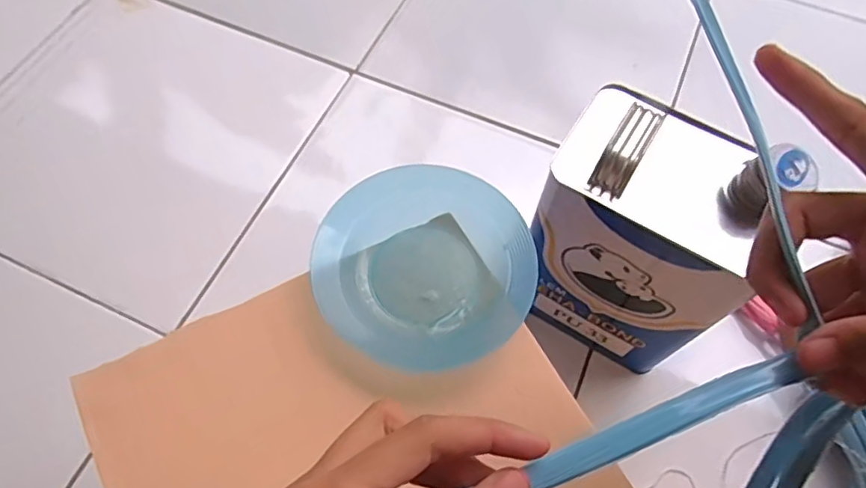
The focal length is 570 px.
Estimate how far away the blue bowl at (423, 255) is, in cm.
34.3
